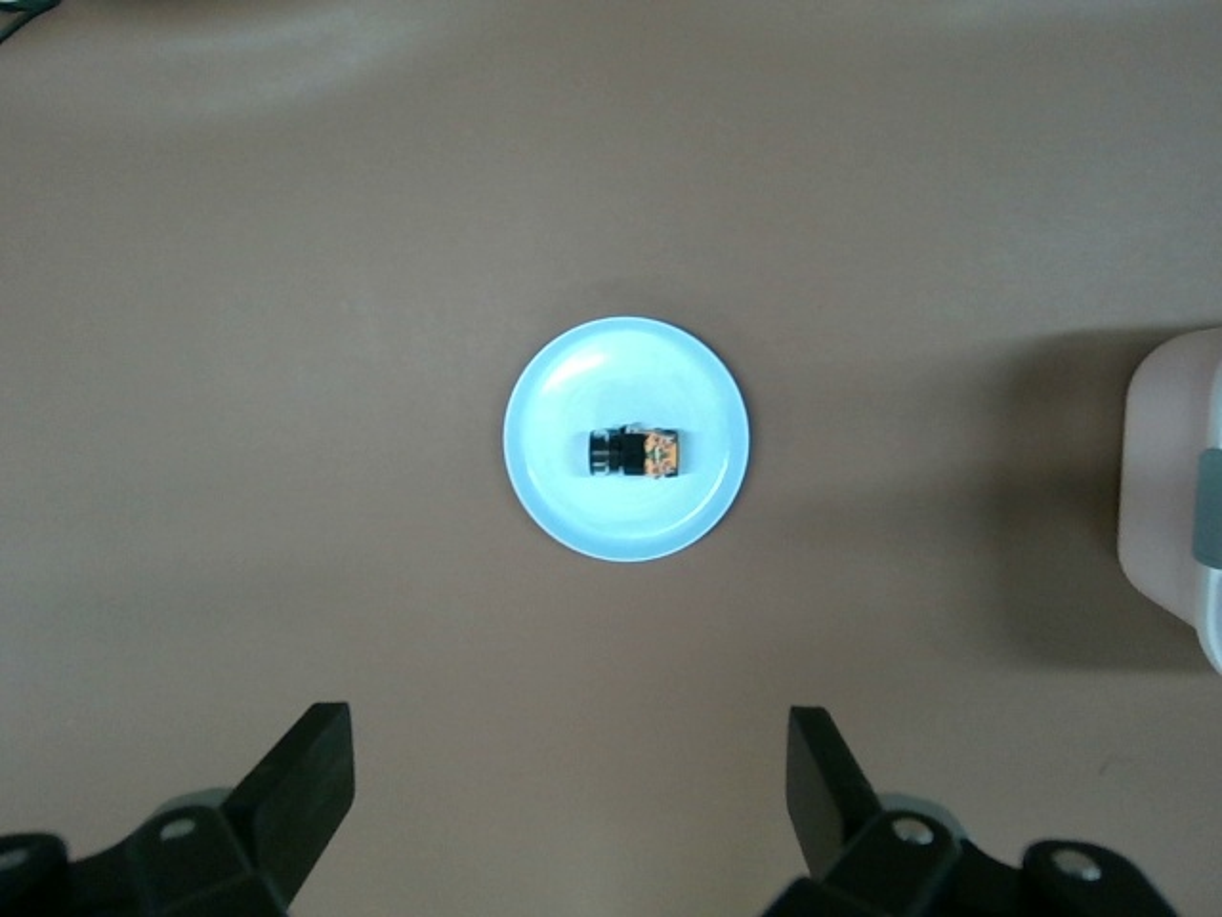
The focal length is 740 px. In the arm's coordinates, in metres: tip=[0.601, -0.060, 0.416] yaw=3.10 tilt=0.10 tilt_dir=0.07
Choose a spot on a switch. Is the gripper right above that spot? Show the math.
Switch: pixel (636, 453)
Where the gripper would land: (659, 493)
Offset right in the image ≈ -0.014 m
Offset up in the image ≈ 0.032 m
Image right, in the arm's axes = (cos(yaw), sin(yaw)) = (cos(3.10), sin(3.10)) = (-0.999, 0.042)
Image up, in the arm's axes = (-sin(yaw), cos(yaw)) = (-0.042, -0.999)
Move = offset right * image right + offset up * image up = -0.014 * (-0.999, 0.042) + 0.032 * (-0.042, -0.999) = (0.013, -0.033) m
Goal = tip + move = (0.601, -0.060) + (0.013, -0.033) = (0.614, -0.093) m
Distance to move = sqrt(0.013^2 + (-0.033)^2) = 0.035 m
Lined up (within 0.02 m)? 0.035 >= 0.02, so no
